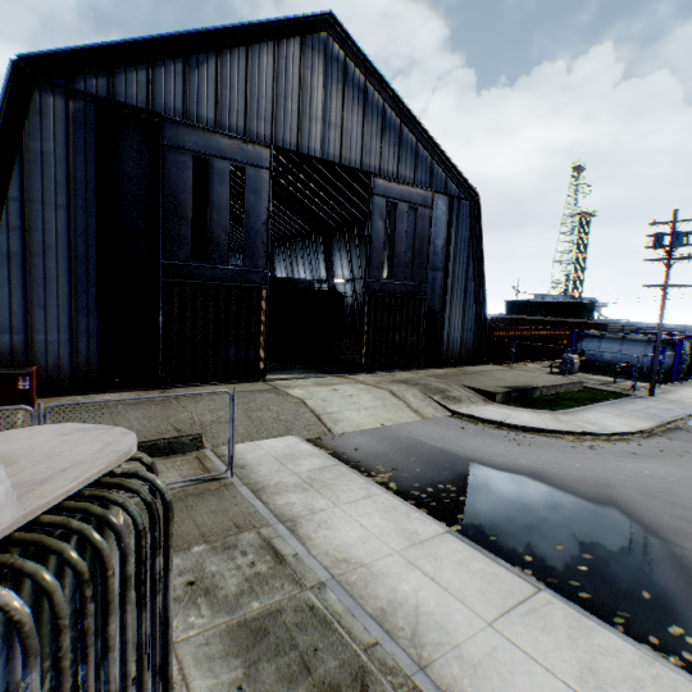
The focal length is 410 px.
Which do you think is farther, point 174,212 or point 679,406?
point 679,406

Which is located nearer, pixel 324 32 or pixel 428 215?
pixel 324 32

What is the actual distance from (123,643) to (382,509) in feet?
21.1

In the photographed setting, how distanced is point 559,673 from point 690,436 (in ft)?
51.3

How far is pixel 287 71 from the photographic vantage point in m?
18.1

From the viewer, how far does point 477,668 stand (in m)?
5.02

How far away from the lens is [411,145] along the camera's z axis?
898 inches

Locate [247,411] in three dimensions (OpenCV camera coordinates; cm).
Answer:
(-339, 227, 1406)

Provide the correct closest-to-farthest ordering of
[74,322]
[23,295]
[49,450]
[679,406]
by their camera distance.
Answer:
[49,450] < [23,295] < [74,322] < [679,406]

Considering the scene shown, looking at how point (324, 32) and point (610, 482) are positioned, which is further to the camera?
point (324, 32)

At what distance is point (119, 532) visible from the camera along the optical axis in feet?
9.30

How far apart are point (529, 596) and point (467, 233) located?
76.4 feet

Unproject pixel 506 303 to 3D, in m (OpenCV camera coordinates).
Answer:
(25.88, -6.95, 66.87)

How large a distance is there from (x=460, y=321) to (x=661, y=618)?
70.5 ft

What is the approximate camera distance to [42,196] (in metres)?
13.6

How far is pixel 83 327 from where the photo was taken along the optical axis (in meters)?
14.7

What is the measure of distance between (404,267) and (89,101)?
1588cm

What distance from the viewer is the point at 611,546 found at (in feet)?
27.0

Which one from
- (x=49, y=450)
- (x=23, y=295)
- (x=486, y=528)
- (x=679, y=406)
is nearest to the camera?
(x=49, y=450)

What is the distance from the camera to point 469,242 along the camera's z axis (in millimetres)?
26543

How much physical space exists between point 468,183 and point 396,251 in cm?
717

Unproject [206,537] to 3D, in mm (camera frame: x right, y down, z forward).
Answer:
(-2506, 3444, 7322)

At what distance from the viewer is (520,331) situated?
3357cm
